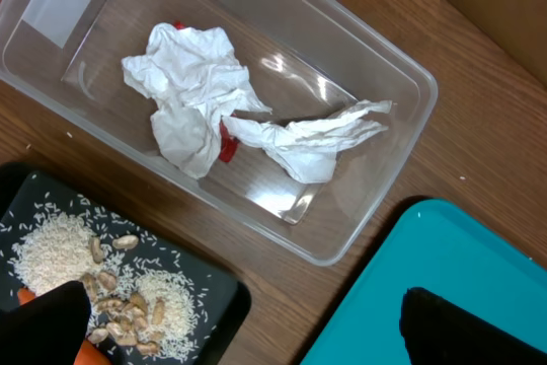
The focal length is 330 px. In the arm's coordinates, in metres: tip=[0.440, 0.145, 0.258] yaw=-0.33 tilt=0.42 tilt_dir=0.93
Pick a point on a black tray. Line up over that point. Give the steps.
Black tray: pixel (18, 187)
Spot straight below the gripper: (214, 206)
Error right in the image: about -0.194 m
Error up in the image: about 0.015 m
Image right, in the arm's axes = (cos(yaw), sin(yaw)) = (cos(-0.33), sin(-0.33)) = (0.946, -0.324)
Image up, in the arm's axes = (-sin(yaw), cos(yaw)) = (0.324, 0.946)
Move = error right * image right + error up * image up = -0.194 * (0.946, -0.324) + 0.015 * (0.324, 0.946) = (-0.179, 0.077) m
New position = tip + move = (0.440, 0.145) + (-0.179, 0.077) = (0.261, 0.222) m
Distance to move = sqrt((-0.179)^2 + 0.077^2) = 0.195 m
Lined up to begin with (within 0.02 m)? 0.195 >= 0.02, so no
